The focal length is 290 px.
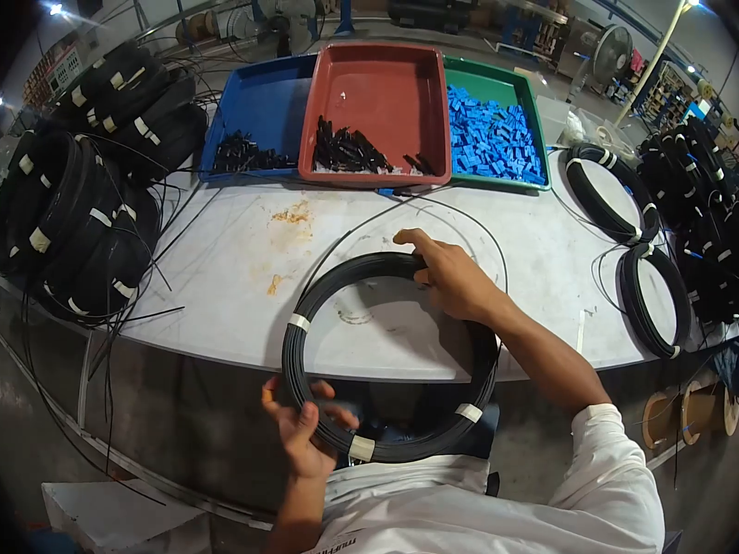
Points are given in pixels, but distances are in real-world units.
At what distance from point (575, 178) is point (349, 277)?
55.7cm

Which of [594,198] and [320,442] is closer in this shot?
[320,442]

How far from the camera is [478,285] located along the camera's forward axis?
0.971ft

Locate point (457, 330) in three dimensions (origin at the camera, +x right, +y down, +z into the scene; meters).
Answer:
(0.120, 0.074, 0.370)

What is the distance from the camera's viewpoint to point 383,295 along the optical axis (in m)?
0.40

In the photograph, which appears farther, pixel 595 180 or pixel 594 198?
pixel 595 180

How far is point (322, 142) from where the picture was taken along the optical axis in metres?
0.49

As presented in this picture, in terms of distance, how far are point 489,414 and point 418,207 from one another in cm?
40.4

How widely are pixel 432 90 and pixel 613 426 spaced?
0.66 meters

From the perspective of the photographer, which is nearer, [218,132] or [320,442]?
[320,442]

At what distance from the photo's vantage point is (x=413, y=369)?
348 mm

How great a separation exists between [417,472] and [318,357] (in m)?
0.24

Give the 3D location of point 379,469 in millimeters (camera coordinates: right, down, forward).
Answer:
(13, 302, 373)

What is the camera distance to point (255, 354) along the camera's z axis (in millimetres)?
356

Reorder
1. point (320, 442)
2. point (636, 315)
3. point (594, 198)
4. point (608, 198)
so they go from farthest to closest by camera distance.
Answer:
point (608, 198) > point (594, 198) > point (636, 315) > point (320, 442)

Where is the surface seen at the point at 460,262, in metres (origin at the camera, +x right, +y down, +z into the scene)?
(0.102, -0.016, 0.307)

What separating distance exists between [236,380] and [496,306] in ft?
3.46

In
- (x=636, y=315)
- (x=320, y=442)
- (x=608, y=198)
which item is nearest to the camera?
(x=320, y=442)

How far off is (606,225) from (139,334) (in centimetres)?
93.2

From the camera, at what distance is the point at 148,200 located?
1.449 feet

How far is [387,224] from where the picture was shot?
0.45 metres

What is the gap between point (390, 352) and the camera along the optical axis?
0.36m

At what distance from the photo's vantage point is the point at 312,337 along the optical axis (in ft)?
1.22
